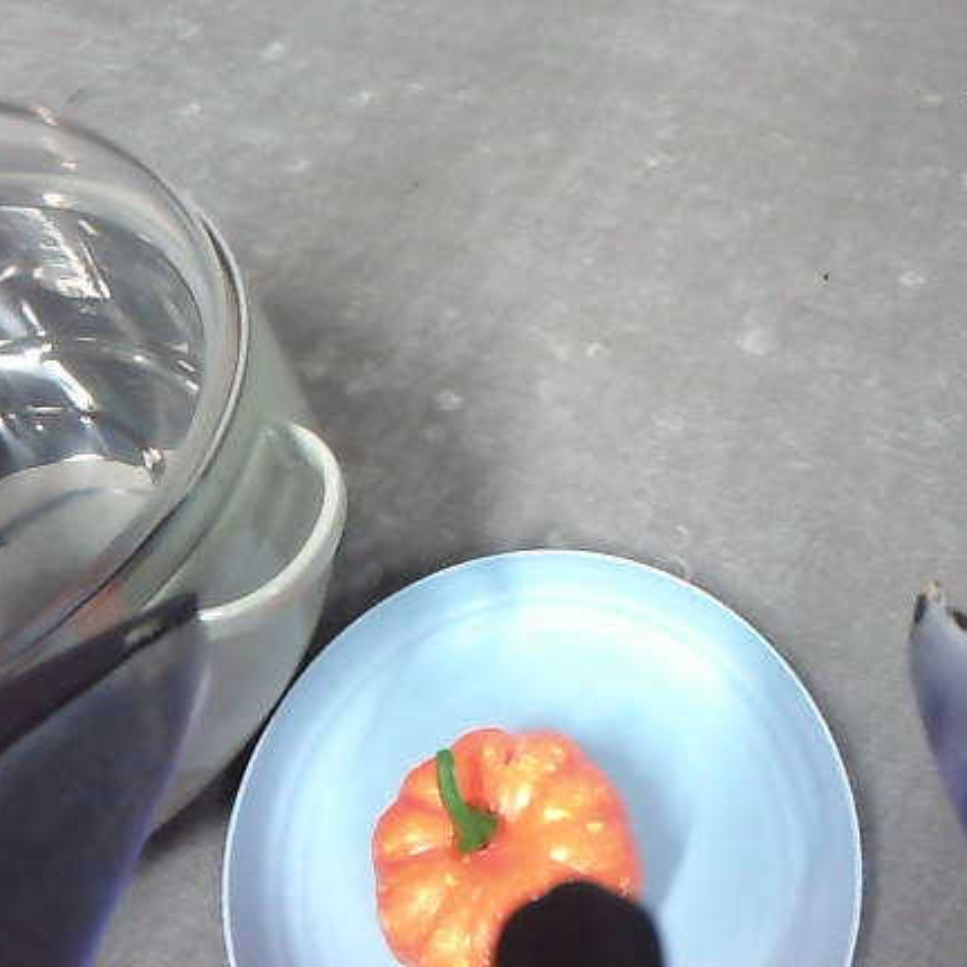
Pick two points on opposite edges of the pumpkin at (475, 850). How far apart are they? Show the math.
Physical span ≈ 7.3 cm
Endpoints: (377, 898), (611, 785)
Span in the image = √((611 − 377)² + (898 − 785)²) = 260 px
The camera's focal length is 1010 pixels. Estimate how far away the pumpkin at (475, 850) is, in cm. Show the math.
Distance from the camera = focal length × physical span ÷ span in the image = 1010 × 7.3 ÷ 260 = 28.4 cm
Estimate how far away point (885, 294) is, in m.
0.48
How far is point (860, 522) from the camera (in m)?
0.41
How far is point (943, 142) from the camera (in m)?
0.55
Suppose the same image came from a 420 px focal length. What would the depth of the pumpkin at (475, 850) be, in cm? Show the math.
Distance from the camera = focal length × physical span ÷ span in the image = 420 × 7.3 ÷ 260 = 11.8 cm
